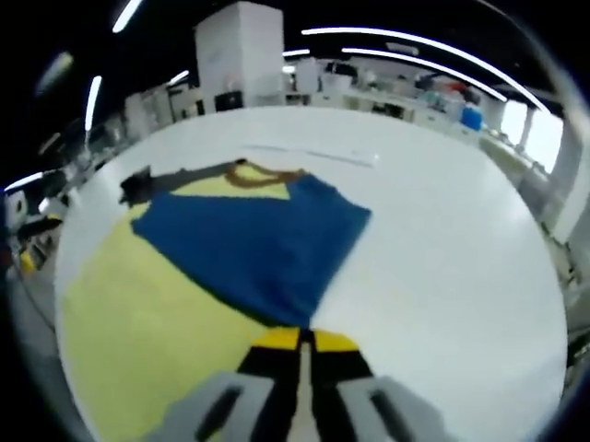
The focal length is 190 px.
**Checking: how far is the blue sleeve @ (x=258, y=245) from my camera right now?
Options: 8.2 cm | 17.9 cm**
17.9 cm

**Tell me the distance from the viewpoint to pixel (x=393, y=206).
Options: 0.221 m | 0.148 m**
0.221 m

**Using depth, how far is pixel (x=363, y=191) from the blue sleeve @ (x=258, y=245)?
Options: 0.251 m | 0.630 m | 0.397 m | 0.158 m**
0.158 m

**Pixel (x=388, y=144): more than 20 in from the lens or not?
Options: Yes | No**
No

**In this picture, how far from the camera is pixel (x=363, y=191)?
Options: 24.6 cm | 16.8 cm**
24.6 cm

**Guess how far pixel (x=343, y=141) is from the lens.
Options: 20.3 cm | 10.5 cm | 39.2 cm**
39.2 cm

